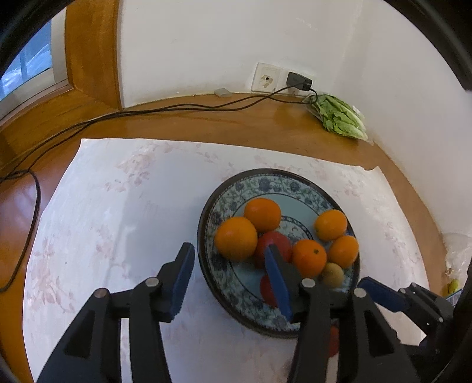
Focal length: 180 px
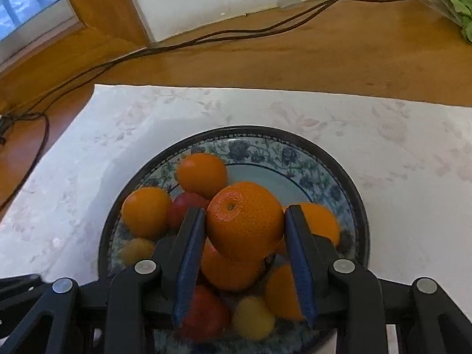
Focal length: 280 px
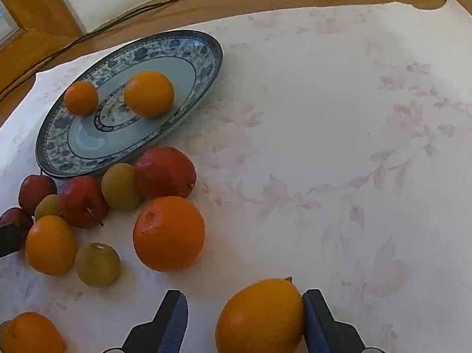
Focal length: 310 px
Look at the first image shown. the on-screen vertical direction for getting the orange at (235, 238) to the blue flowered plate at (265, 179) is up
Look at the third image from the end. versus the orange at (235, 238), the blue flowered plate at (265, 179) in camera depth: farther
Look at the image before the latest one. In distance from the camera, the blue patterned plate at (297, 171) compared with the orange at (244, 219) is farther.
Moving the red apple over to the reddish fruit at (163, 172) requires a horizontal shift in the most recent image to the right.
